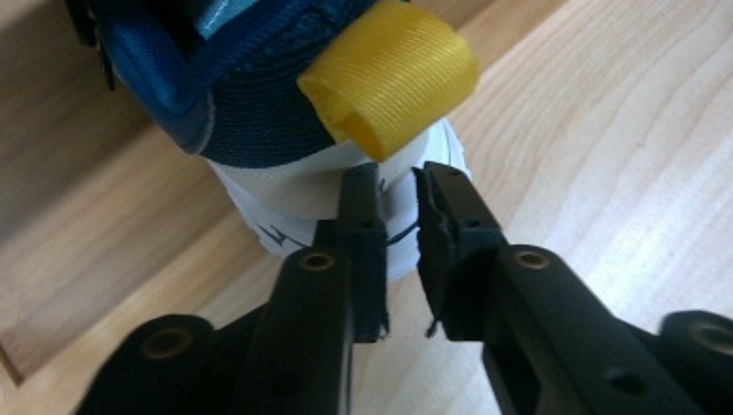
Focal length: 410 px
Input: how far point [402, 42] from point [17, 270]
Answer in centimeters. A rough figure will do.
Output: about 18 cm
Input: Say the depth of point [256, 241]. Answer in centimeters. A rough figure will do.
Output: about 17 cm
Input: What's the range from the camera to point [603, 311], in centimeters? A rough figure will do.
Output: about 6 cm
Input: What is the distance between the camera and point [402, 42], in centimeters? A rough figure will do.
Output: about 10 cm
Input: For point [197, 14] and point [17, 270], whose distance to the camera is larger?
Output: point [17, 270]
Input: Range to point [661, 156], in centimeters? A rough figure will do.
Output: about 18 cm
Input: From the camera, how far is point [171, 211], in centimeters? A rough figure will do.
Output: about 17 cm
